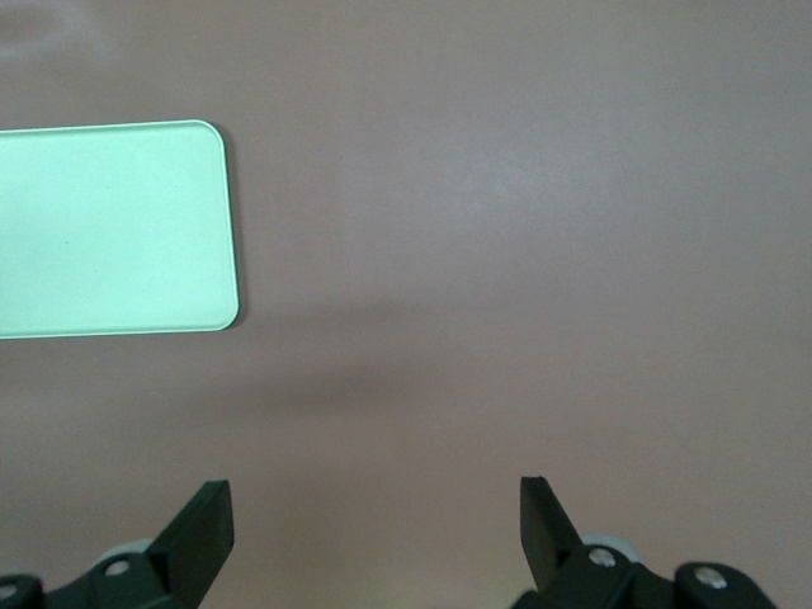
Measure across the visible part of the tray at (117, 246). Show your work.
Actual size ≈ 26.7 cm
Edges: (111, 126), (119, 332)
Size in pixels = √((119 - 111)² + (332 - 126)²) = 206 px
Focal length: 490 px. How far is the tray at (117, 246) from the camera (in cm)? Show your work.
Depth = focal length · actual size / size in pixels = 490 · 26.7 / 206 = 63.5 cm
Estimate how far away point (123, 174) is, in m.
0.623
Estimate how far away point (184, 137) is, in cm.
61.3
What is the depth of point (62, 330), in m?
0.656
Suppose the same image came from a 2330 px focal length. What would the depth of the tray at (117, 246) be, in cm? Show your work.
Depth = focal length · actual size / size in pixels = 2330 · 26.7 / 206 = 302.0 cm
